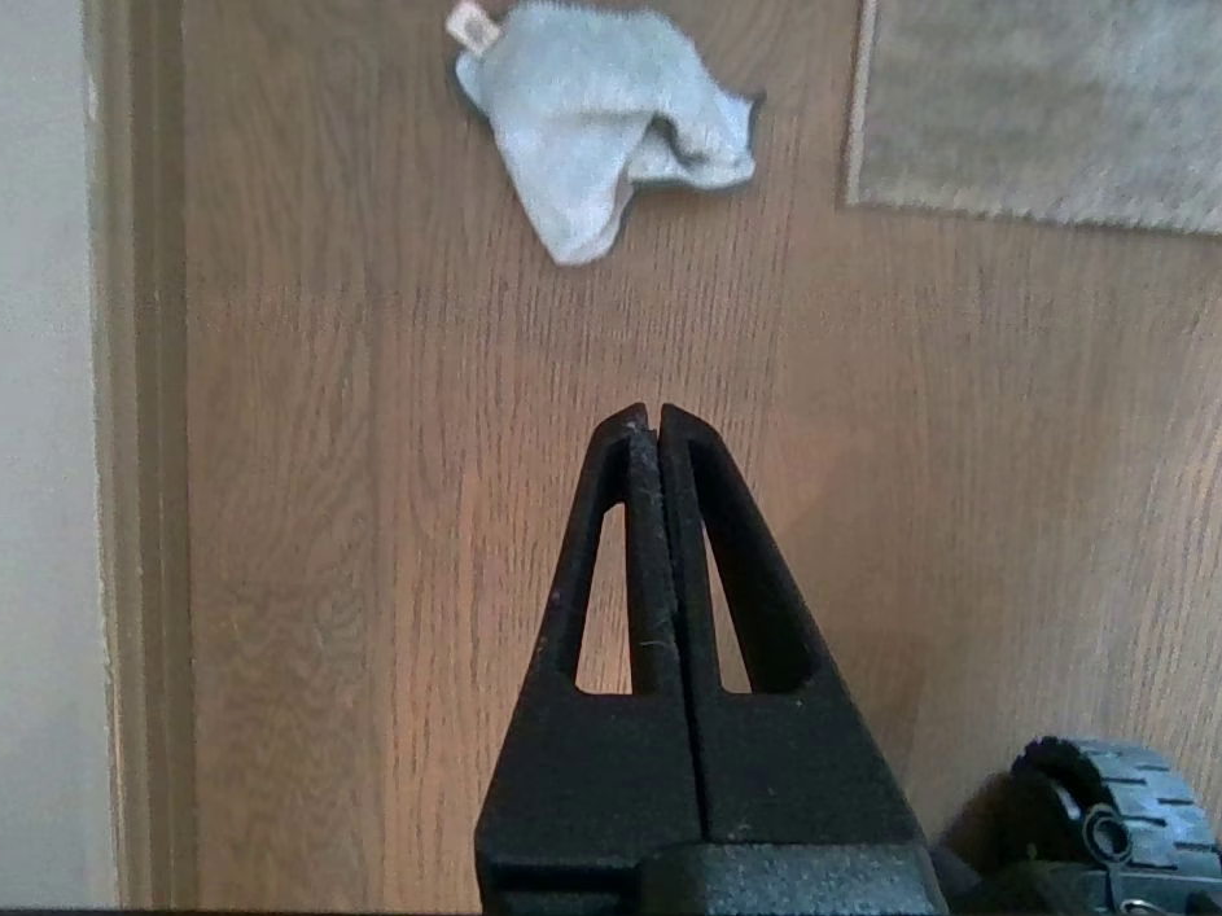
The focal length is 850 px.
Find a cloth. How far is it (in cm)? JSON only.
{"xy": [607, 123], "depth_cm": 45.8}
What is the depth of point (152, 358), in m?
0.496
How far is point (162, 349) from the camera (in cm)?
50.8
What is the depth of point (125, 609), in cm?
50.2
